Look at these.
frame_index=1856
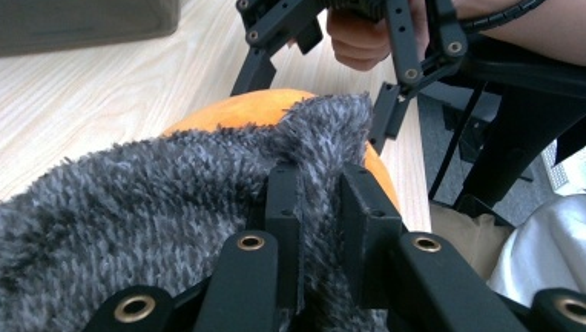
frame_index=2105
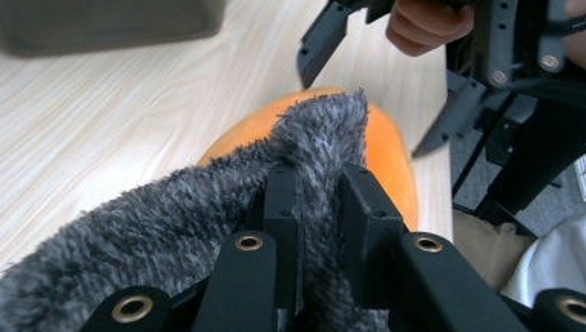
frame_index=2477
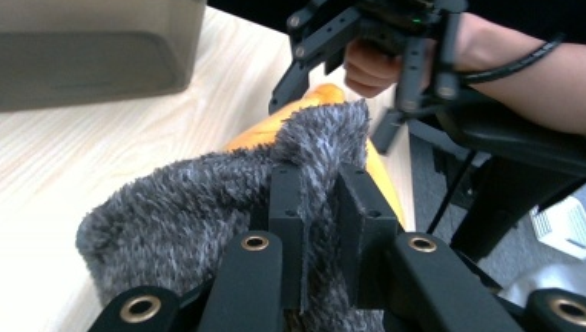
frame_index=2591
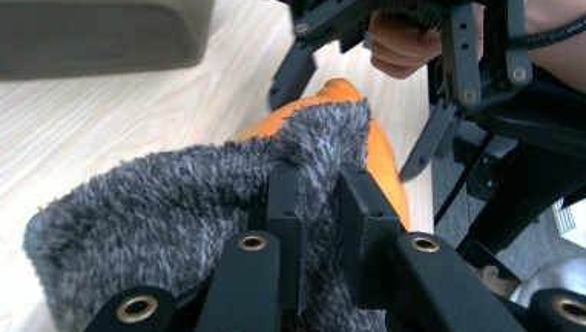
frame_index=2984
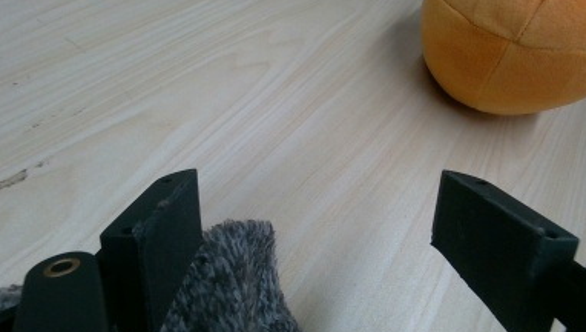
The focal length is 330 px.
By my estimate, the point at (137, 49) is 8 inches from the camera.
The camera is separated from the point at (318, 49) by 10 inches.
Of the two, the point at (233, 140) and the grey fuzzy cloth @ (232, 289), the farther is the point at (233, 140).
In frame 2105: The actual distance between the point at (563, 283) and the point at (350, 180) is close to 13 inches.
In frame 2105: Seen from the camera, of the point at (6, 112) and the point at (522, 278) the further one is the point at (522, 278).
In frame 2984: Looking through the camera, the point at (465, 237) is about 3 inches away.
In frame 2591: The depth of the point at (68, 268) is 4 inches.
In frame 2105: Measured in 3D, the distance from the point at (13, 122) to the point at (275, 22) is 10 inches.
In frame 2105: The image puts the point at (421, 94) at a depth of 14 inches.
